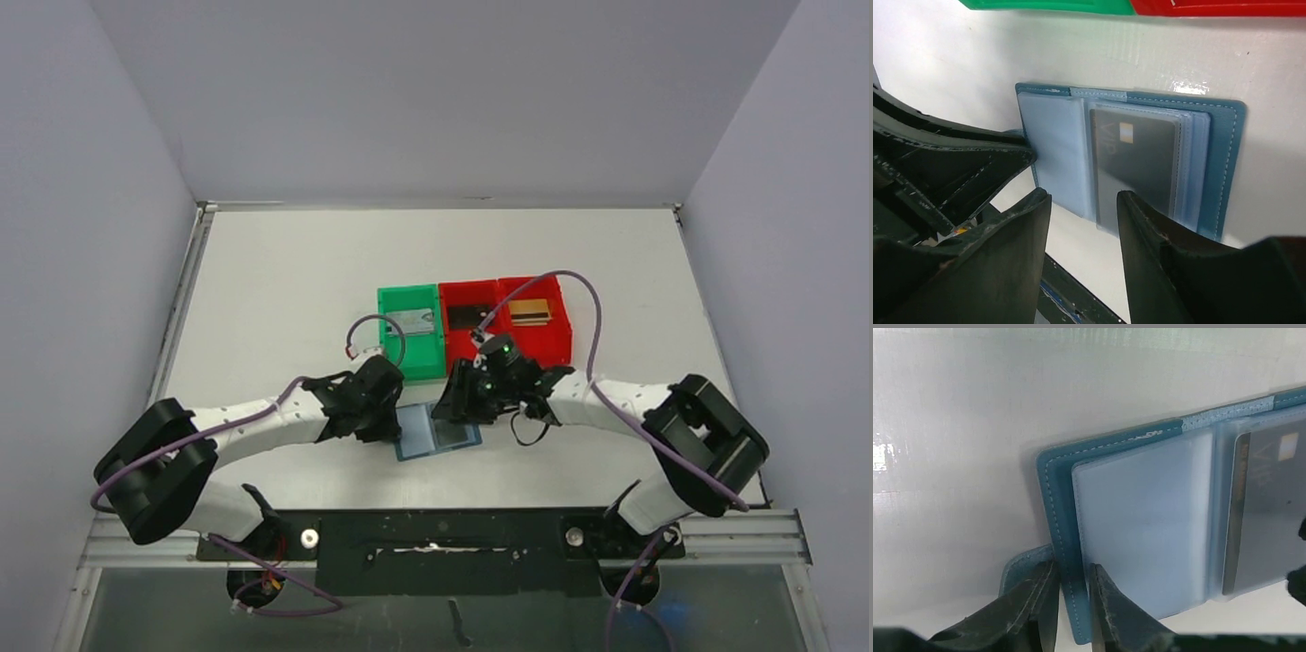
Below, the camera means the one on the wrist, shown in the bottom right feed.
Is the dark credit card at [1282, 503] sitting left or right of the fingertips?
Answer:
right
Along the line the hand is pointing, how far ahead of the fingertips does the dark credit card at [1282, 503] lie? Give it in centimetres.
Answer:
3.2 centimetres
